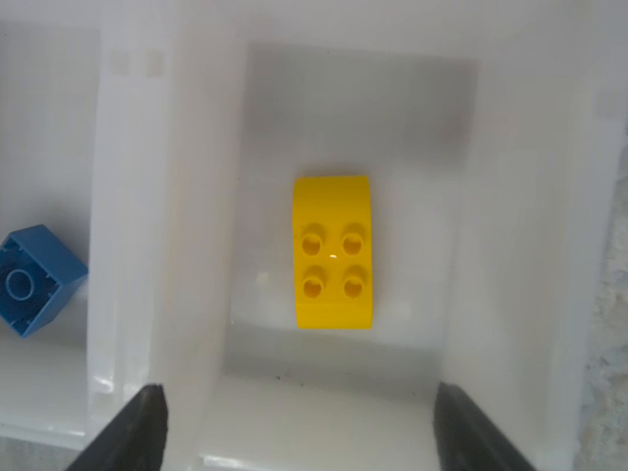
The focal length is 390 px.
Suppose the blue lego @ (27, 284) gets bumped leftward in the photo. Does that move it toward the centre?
no

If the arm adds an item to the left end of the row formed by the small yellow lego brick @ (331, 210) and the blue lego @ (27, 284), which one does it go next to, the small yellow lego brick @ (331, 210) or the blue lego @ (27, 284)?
the blue lego

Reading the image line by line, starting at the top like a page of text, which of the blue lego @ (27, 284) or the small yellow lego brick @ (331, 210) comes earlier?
the small yellow lego brick

